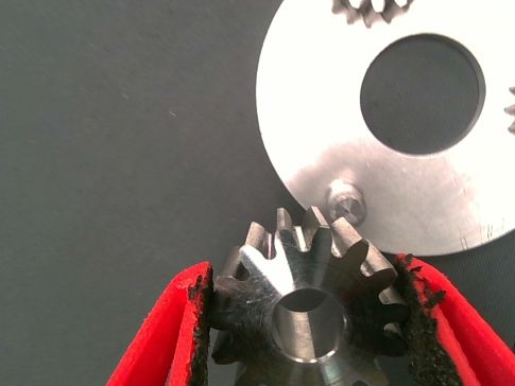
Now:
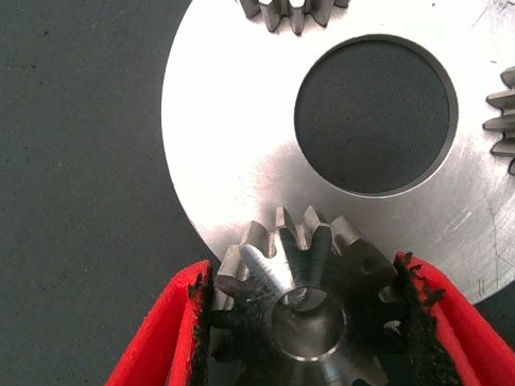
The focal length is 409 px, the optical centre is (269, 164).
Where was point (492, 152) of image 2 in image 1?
[509, 129]
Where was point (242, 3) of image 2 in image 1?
[333, 2]
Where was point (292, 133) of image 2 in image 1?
[357, 102]
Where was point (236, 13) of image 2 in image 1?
[324, 6]
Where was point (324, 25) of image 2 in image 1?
[388, 21]
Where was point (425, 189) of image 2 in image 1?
[452, 153]
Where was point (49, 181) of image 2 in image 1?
[165, 126]
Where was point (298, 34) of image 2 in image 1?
[369, 26]
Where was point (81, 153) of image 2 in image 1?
[191, 106]
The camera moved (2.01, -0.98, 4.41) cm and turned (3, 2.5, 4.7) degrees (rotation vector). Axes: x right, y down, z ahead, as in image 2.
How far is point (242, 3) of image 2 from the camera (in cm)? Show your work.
In image 1: (333, 2)
Lens distortion: small
Corrected for the turn = (333, 2) rotated by (-3, -2.5, -4.7) degrees = (302, 23)
Shift in x = 302 - 242 = 60 px
Pixels from centre = 302 - 269 = 33 px
Depth = (focal length * move right - pixels from centre * move ahead) / shift = (409 * 2.01 - 33 * 4.41) / 60 = (822.09 - 145.53) / 60 = 676.56 / 60 = 11.3 cm
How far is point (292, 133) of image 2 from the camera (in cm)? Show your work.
In image 1: (357, 102)
Lens distortion: small
Corrected for the turn = (357, 102) rotated by (-3, -2.5, -4.7) degrees = (334, 118)
Shift in x = 334 - 292 = 42 px
Pixels from centre = 334 - 269 = 65 px
Depth = (focal length * move right - pixels from centre * move ahead) / shift = (409 * 2.01 - 65 * 4.41) / 42 = (822.09 - 286.65) / 42 = 535.44 / 42 = 12.7 cm
